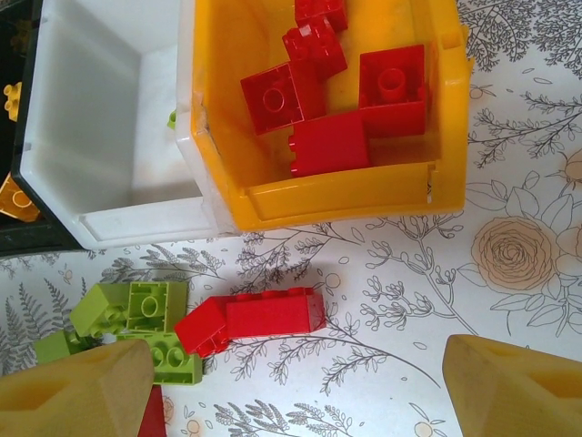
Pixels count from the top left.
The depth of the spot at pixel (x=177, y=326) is 8.1 inches.
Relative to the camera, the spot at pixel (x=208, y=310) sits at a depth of 8.0 inches.
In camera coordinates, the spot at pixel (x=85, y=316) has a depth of 9.1 inches.
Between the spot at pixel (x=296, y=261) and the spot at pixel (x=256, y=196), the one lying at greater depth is the spot at pixel (x=296, y=261).
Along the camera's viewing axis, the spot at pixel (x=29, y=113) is 8.6 inches out.
